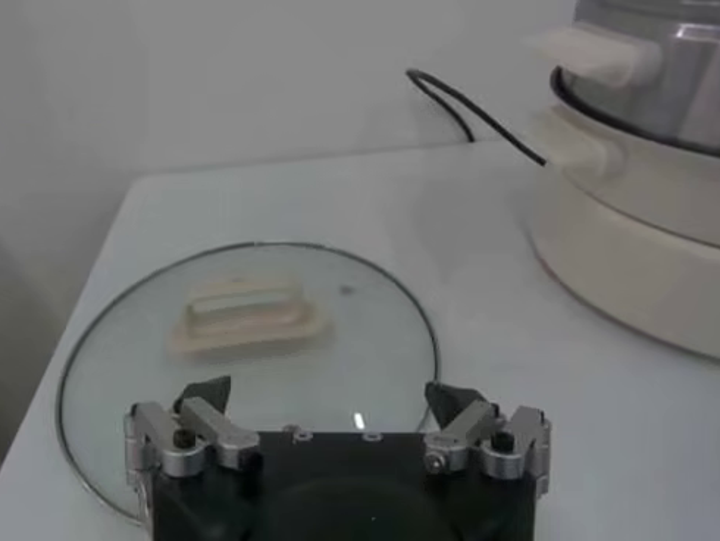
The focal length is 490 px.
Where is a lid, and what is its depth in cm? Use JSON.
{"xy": [287, 316], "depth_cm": 34.5}
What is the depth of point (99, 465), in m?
0.299
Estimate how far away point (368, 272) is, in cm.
43.5
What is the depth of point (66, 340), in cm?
39.5
